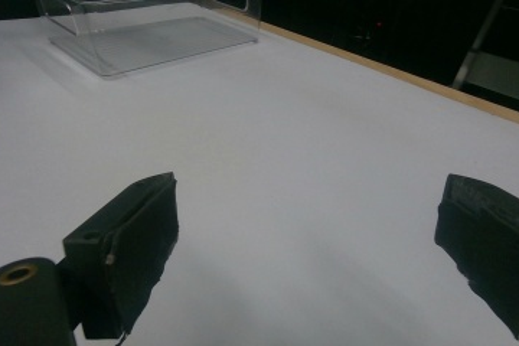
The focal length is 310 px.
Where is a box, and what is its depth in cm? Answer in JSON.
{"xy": [123, 35], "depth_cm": 43.7}
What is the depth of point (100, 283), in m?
0.06
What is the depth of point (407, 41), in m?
1.45
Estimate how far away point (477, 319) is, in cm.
17.1
